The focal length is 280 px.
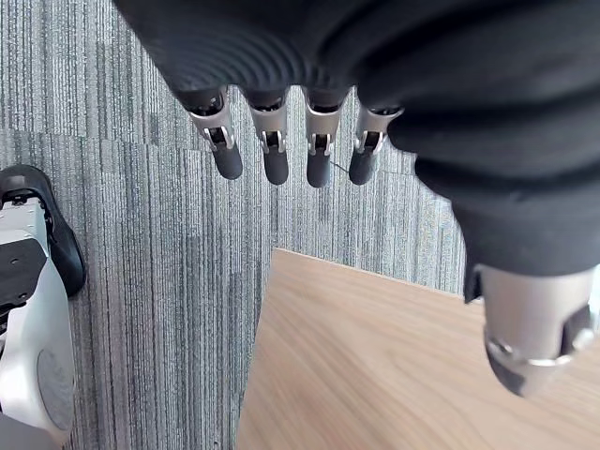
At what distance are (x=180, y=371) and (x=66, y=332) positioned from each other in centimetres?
31.6

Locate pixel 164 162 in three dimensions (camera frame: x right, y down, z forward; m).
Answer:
(-0.242, -0.118, 0.477)

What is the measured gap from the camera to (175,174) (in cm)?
48.7

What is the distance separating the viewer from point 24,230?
0.997 feet

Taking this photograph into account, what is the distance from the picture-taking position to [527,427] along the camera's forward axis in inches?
6.47

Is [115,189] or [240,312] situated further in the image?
[240,312]

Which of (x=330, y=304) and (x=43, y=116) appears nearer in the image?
(x=330, y=304)

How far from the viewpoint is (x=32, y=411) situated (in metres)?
0.153

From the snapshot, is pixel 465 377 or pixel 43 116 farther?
pixel 43 116

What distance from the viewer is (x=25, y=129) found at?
388 mm

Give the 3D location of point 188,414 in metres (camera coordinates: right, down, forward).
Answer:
(-0.223, 0.338, 0.528)

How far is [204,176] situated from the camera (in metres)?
0.511

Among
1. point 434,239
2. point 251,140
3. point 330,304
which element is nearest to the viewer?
point 330,304

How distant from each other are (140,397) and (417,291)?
1.659ft

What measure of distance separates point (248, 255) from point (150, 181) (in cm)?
21.5

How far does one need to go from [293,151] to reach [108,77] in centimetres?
32.8

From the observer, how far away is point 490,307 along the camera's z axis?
5.2 centimetres

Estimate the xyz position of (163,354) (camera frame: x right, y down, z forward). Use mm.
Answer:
(-254, 213, 497)

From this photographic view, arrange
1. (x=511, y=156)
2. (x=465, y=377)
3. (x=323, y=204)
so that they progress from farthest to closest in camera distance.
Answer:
(x=323, y=204) → (x=465, y=377) → (x=511, y=156)

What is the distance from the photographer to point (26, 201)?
1.182 ft

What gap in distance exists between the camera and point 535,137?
38mm

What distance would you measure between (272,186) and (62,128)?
33.4cm

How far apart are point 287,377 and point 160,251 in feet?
0.958
